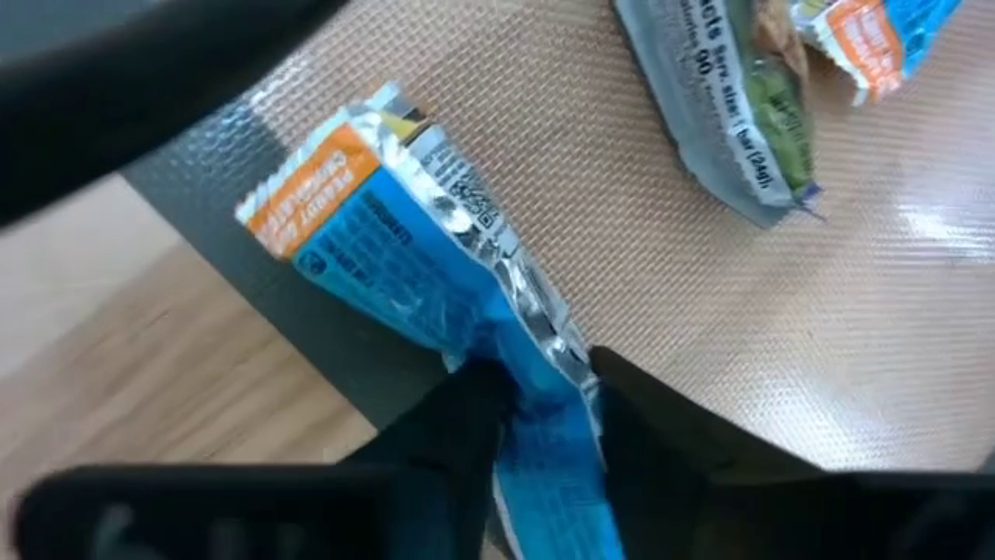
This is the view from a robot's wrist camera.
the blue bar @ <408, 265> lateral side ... left
